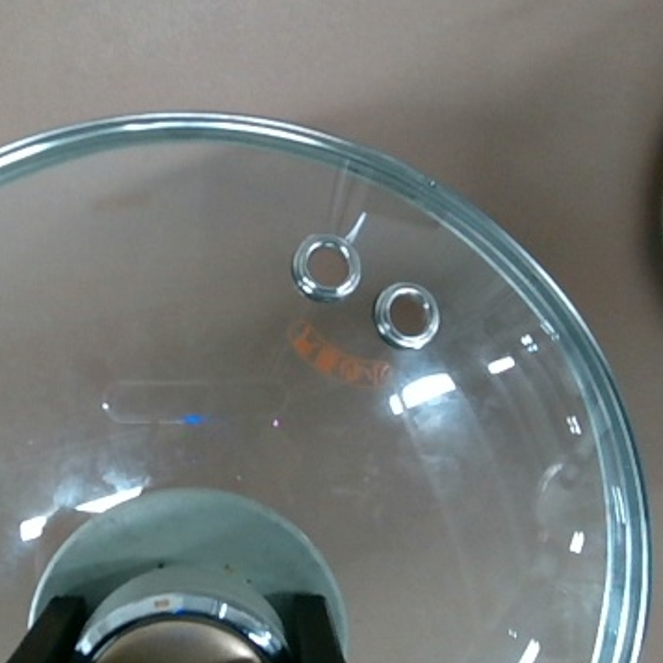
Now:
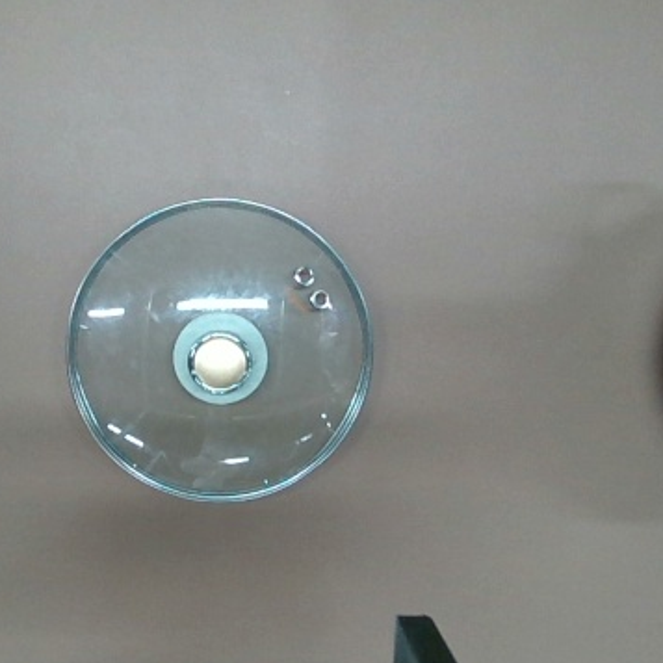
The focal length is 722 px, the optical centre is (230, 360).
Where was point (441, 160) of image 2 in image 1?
[211, 73]
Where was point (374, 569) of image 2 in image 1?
hidden
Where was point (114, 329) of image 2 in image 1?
out of view
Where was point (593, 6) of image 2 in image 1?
out of view
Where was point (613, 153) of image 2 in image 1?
out of view
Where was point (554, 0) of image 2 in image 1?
out of view
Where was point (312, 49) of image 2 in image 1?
out of view
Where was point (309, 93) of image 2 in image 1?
out of view
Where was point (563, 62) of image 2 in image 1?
out of view
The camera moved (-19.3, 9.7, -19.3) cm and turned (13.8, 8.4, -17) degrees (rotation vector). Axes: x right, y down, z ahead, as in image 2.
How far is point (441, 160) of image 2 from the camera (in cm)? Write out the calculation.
Match in image 1: (211, 73)
Lens distortion: small
Without the rotation = (211, 73) rotated by (-13.8, -8.4, 17) degrees = (165, 248)
Disparity in x = 165 - 441 = -276 px
Pixels from centre = 165 - 230 = -65 px
Depth = (focal length * move right - pixels from centre * move ahead) / disparity = (722 * (-19.3) - (-65) * (-19.3)) / (-276) = (-13934.6 - 1254.5) / (-276) = -15189.1 / (-276) = 55.0 cm
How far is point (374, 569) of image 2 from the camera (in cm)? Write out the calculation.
Match in image 1: hidden, so can't triangulate
Estimated depth ≈ 59.7 cm
